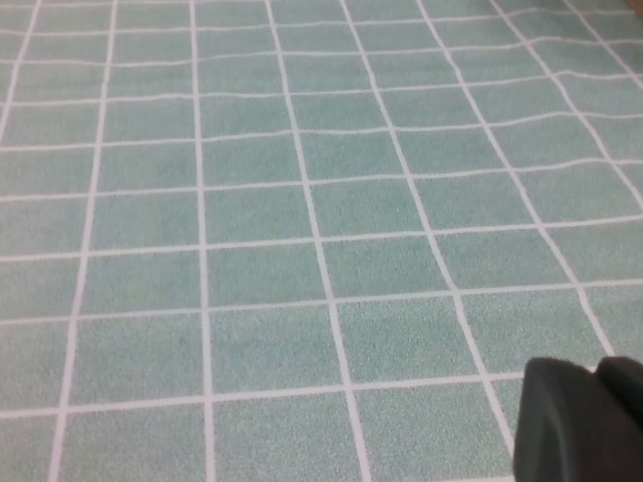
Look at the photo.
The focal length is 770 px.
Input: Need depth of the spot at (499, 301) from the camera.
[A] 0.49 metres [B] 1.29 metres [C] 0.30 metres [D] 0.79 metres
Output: [C]
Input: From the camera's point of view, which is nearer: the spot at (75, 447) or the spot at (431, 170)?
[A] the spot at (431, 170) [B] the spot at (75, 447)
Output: [B]
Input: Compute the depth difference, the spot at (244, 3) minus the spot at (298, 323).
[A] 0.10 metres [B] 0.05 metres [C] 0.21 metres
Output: [C]
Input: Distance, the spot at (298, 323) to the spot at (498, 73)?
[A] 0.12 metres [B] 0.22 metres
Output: [B]
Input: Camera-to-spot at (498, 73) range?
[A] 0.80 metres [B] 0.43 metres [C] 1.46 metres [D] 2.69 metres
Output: [B]
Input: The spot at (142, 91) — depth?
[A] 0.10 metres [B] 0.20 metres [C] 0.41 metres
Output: [C]
